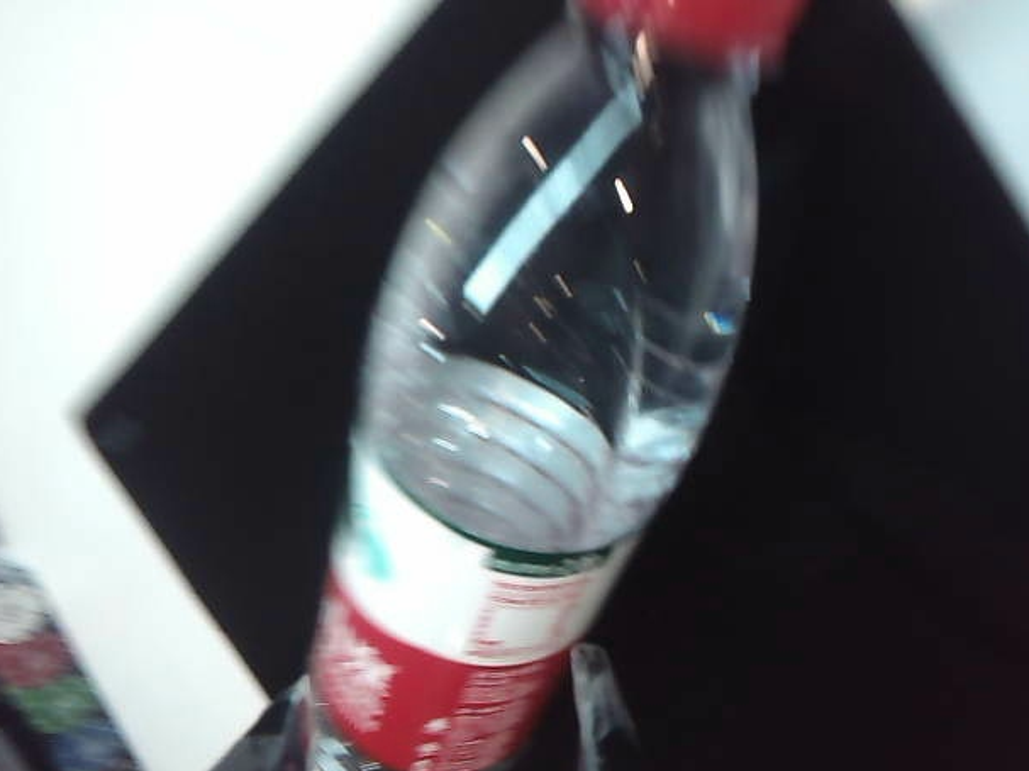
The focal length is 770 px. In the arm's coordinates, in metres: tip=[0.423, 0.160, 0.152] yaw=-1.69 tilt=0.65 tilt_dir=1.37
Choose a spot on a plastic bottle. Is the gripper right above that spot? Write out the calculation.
Plastic bottle: at (563, 300)
Where the gripper would land: (762, 403)
Gap right in the image: about -0.022 m
Gap up in the image: about 0.032 m
Image right, in the arm's axes = (cos(yaw), sin(yaw)) = (cos(-1.69), sin(-1.69)) = (-0.119, -0.993)
Image up, in the arm's axes = (-sin(yaw), cos(yaw)) = (0.993, -0.119)
Move = gap right * image right + gap up * image up = -0.022 * (-0.119, -0.993) + 0.032 * (0.993, -0.119) = (0.034, 0.018) m
Target = tip + move = (0.423, 0.160) + (0.034, 0.018) = (0.457, 0.178) m
Length of the move = sqrt(0.034^2 + 0.018^2) = 0.038 m
Lined up (within 0.02 m)? 0.038 >= 0.02, so no
